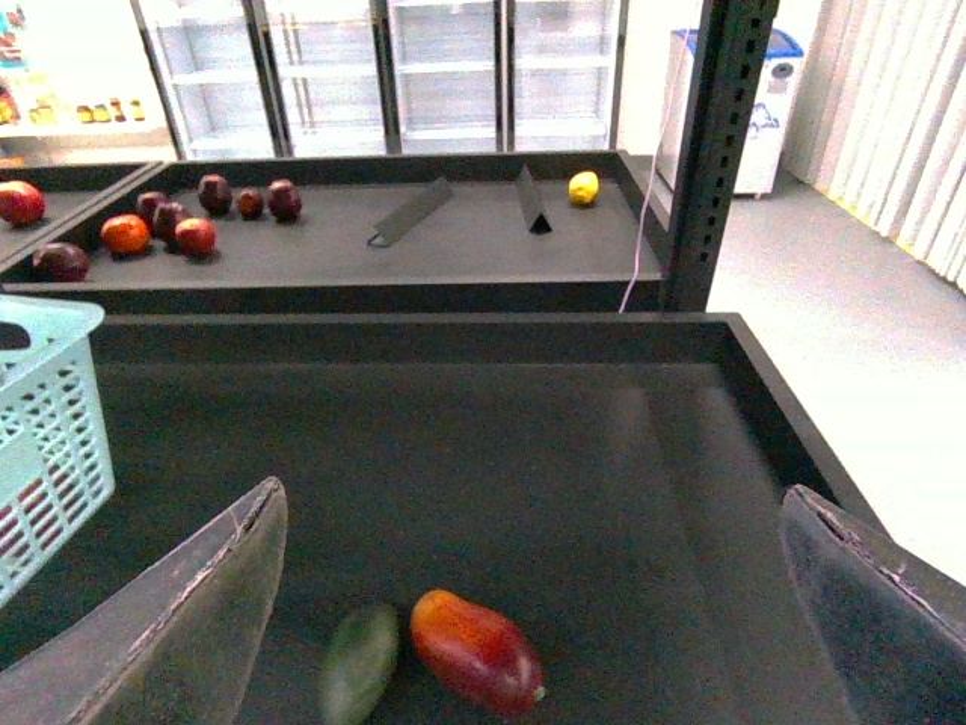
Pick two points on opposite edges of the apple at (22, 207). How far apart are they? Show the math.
Physical size ≈ 9.7 cm
Edge pixels: (22, 182), (22, 225)
Size in the image = 225 - 182 = 43 px
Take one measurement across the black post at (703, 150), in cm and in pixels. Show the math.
Physical size ≈ 6.9 cm
Edge pixels: (683, 146), (740, 159)
Size in the image = sqrt((740 - 683)^2 + (159 - 146)^2) = 58 px
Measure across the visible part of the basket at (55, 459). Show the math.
Physical size ≈ 22.4 cm
Edge pixels: (57, 302), (57, 550)
Size in the image = 550 - 302 = 248 px
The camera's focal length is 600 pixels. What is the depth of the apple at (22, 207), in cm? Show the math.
Distance from the camera = focal length * physical size / size in the image = 600 * 9.7 / 43 = 135.3 cm
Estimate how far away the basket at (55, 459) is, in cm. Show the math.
Distance from the camera = focal length * physical size / size in the image = 600 * 22.4 / 248 = 54.2 cm
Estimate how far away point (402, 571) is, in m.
0.554
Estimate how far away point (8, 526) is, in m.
0.475
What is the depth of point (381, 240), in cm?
121.6
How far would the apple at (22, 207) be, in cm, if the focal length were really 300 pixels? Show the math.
Distance from the camera = focal length * physical size / size in the image = 300 * 9.7 / 43 = 67.7 cm
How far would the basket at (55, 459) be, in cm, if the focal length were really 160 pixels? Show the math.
Distance from the camera = focal length * physical size / size in the image = 160 * 22.4 / 248 = 14.5 cm
